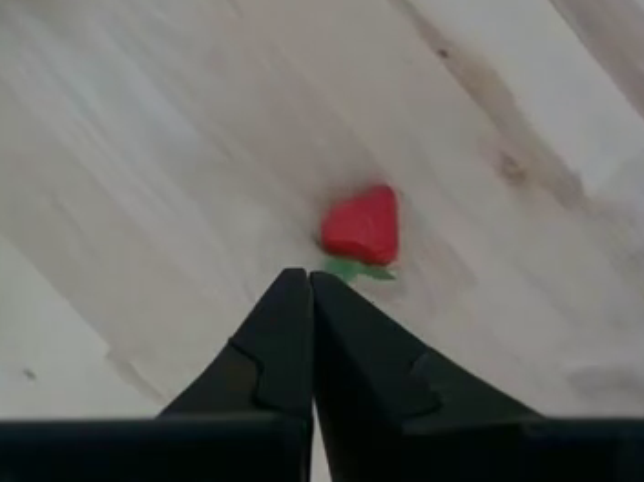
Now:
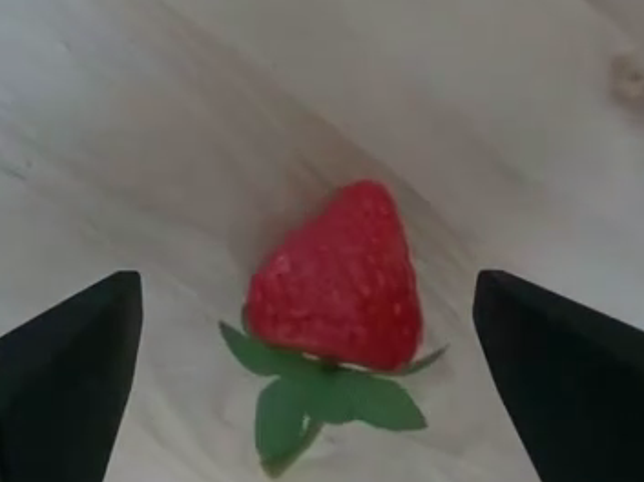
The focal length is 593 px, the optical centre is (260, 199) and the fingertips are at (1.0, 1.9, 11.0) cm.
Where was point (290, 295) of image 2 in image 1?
[344, 229]
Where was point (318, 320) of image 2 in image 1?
[356, 235]
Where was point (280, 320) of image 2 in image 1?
[340, 239]
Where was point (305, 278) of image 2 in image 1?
[352, 222]
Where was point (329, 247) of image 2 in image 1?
[365, 205]
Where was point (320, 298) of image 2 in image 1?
[358, 225]
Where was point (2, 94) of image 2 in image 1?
[232, 114]
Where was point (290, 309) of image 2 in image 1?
[344, 235]
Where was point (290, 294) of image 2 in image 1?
[344, 228]
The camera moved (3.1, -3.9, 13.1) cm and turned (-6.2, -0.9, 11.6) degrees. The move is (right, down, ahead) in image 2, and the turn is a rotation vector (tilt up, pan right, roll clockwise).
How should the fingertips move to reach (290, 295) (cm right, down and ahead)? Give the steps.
Same point in image 1: (344, 229)
Lens distortion: small
With the camera's turn undone = (344, 229) rotated by (6.2, 0.9, -11.6) degrees = (351, 147)
Disparity in y = 147 - 295 = -148 px
Pixels from centre = 147 - 199 = -52 px
Depth = (focal length * move down - pixels from centre * move ahead) / disparity = (593 * (-3.9) - (-52) * 13.1) / (-148) = (-2312.7 - (-681.2)) / (-148) = -1631.5 / (-148) = 11.0 cm
Right of the camera = (x - centre x) * depth / focal length = (290 - 260) * 11.0 / 593 = 0.6 cm
Down from the camera = (y - centre y) * depth / focal length = (295 - 199) * 11.0 / 593 = 1.8 cm
Offset = (right, down, depth) - fingertips = (0.6, 1.8, 11.0) - (1.0, 1.9, 11.0) = (-0.4, -0.1, 0.0) cm
Is that point where the fingertips would close? yes
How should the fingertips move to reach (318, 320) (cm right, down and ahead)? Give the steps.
Same point in image 1: (356, 235)
Lens distortion: small
With the camera's turn undone = (356, 235) rotated by (6.2, 0.9, -11.6) degrees = (364, 150)
Disparity in y = 150 - 320 = -170 px
Pixels from centre = 150 - 199 = -49 px
Depth = (focal length * move down - pixels from centre * move ahead) / disparity = (593 * (-3.9) - (-49) * 13.1) / (-170) = (-2312.7 - (-641.9)) / (-170) = -1670.8 / (-170) = 9.8 cm
Right of the camera = (x - centre x) * depth / focal length = (318 - 260) * 9.8 / 593 = 1.0 cm
Down from the camera = (y - centre y) * depth / focal length = (320 - 199) * 9.8 / 593 = 2.0 cm
Offset = (right, down, depth) - fingertips = (1.0, 2.0, 9.8) - (1.0, 1.9, 11.0) = (0.0, 0.1, -1.2) cm
Is that point where the fingertips would close? yes
